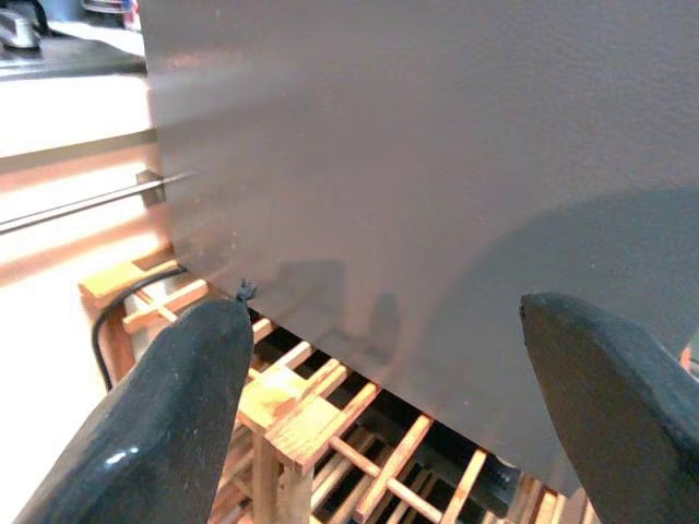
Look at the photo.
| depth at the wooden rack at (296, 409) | 12.5 inches |
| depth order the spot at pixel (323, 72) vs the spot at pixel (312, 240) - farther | The spot at pixel (312, 240) |
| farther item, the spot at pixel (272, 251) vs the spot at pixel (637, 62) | The spot at pixel (272, 251) |
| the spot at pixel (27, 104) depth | 12.1 inches |
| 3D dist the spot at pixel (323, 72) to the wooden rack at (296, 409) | 8.9 inches |
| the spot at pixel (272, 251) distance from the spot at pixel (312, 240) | 1.9 inches |
